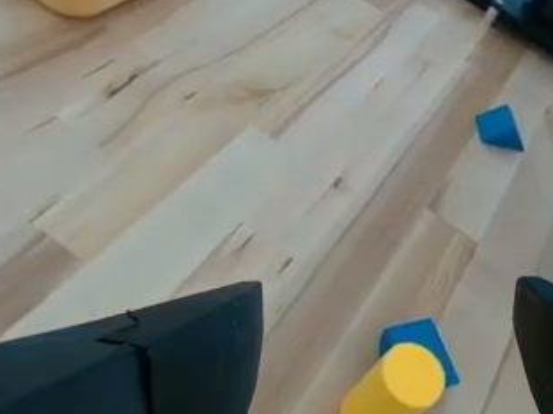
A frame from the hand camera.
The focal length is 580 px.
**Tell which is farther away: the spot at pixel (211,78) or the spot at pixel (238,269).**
spot at pixel (211,78)

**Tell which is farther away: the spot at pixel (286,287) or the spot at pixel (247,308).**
spot at pixel (286,287)

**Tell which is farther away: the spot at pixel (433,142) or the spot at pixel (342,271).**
spot at pixel (433,142)

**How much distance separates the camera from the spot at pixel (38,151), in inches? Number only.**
13.6

